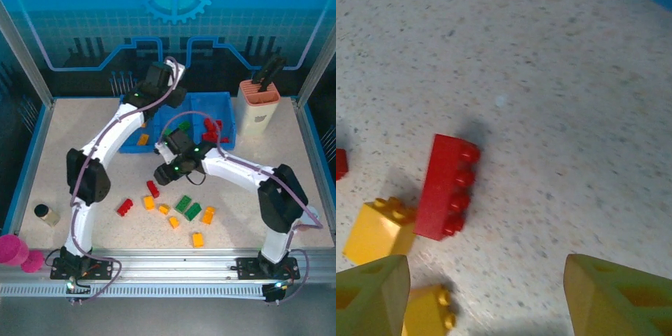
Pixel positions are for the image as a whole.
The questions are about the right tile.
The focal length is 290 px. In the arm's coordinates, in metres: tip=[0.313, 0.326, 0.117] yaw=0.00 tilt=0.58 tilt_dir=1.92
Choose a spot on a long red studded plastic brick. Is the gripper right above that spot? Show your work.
Long red studded plastic brick: pixel (445, 190)
Where the gripper would land: (519, 226)
Offset right in the picture ≈ -0.041 m
Offset up in the picture ≈ 0.025 m
Picture right, in the arm's axes = (cos(yaw), sin(yaw)) = (cos(0.00), sin(0.00)) = (1.000, 0.000)
Picture up, in the arm's axes = (-sin(yaw), cos(yaw)) = (0.000, 1.000)
Move = offset right * picture right + offset up * picture up = -0.041 * (1.000, 0.000) + 0.025 * (0.000, 1.000) = (-0.041, 0.025) m
Goal = tip + move = (0.313, 0.326) + (-0.041, 0.025) = (0.272, 0.351) m
Length of the move = sqrt((-0.041)^2 + 0.025^2) = 0.048 m
Lined up (within 0.02 m)? 0.048 >= 0.02, so no
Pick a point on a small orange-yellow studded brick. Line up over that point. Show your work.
Small orange-yellow studded brick: pixel (379, 229)
Where the gripper would land: (519, 226)
Offset right in the picture ≈ -0.086 m
Offset up in the picture ≈ 0.000 m
Picture right, in the arm's axes = (cos(yaw), sin(yaw)) = (cos(0.00), sin(0.00)) = (1.000, 0.000)
Picture up, in the arm's axes = (-sin(yaw), cos(yaw)) = (0.000, 1.000)
Move = offset right * picture right + offset up * picture up = -0.086 * (1.000, 0.000) + 0.000 * (0.000, 1.000) = (-0.086, 0.000) m
Goal = tip + move = (0.313, 0.326) + (-0.086, 0.000) = (0.227, 0.326) m
Length of the move = sqrt((-0.086)^2 + 0.000^2) = 0.086 m
Lined up to begin with (within 0.02 m)? 0.086 >= 0.02, so no
